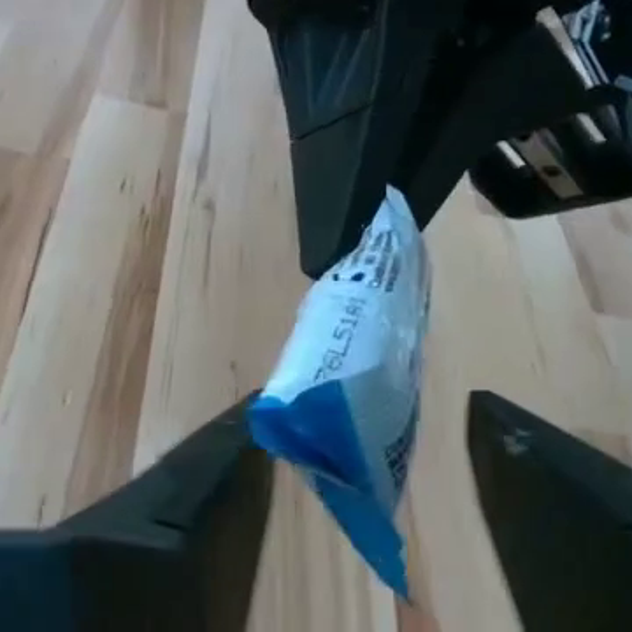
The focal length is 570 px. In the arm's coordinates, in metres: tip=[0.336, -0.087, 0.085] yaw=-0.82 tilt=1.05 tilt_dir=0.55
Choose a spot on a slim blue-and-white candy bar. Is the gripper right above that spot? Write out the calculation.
Slim blue-and-white candy bar: pixel (360, 359)
Going straight down, the gripper lands at: (379, 419)
Gap right in the picture ≈ -0.015 m
Gap up in the picture ≈ -0.007 m, after correcting for the viewing angle (in raw pixels, the point is above the landing spot)
Picture right, in the arm's axes = (cos(yaw), sin(yaw)) = (cos(-0.82), sin(-0.82)) = (0.682, -0.731)
Picture up, in the arm's axes = (-sin(yaw), cos(yaw)) = (0.731, 0.682)
Move = gap right * picture right + gap up * picture up = -0.015 * (0.682, -0.731) + (-0.007) * (0.731, 0.682) = (-0.015, 0.006) m
Target = tip + move = (0.336, -0.087) + (-0.015, 0.006) = (0.321, -0.081) m
Distance to move = sqrt((-0.015)^2 + 0.006^2) = 0.016 m
Lined up (within 0.02 m)? 0.016 < 0.02, so yes
